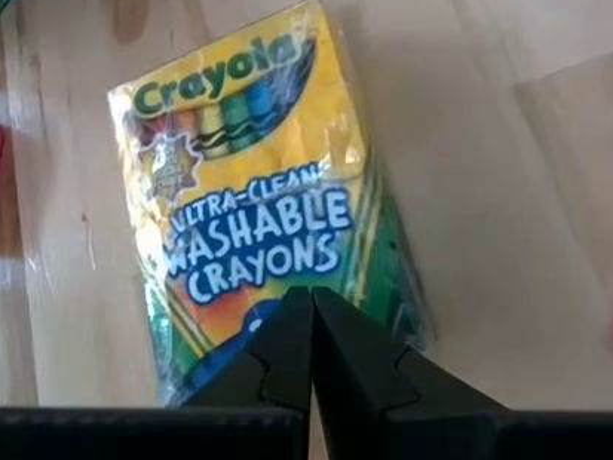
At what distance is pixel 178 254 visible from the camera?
128 millimetres

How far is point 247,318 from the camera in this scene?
0.396 feet

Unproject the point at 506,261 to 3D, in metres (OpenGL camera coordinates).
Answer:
(0.054, -0.009, -0.135)

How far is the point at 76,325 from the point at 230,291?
7.9cm

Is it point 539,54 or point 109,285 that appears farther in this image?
point 109,285

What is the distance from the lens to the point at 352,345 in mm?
77

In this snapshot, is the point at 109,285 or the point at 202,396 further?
the point at 109,285

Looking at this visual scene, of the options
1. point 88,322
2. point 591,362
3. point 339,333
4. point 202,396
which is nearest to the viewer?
point 202,396

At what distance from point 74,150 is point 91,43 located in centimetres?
4.7

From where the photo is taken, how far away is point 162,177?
133 millimetres

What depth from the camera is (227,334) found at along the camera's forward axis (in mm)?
121

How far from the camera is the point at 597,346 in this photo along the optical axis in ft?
0.414

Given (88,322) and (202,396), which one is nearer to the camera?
(202,396)

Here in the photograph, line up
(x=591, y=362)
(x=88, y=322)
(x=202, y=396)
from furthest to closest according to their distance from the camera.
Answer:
(x=88, y=322)
(x=591, y=362)
(x=202, y=396)

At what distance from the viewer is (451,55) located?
0.151 meters

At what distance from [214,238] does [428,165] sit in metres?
0.067

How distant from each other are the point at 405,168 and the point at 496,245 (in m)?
0.034

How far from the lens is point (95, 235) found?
17.2cm

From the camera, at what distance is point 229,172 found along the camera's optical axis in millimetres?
129

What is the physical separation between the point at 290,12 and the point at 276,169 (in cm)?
4.6

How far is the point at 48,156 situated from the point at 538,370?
18.5cm

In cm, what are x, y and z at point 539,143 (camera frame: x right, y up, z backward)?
(6.4, 2.4, -14.0)

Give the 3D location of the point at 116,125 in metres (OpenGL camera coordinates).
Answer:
(-0.058, 0.032, -0.141)
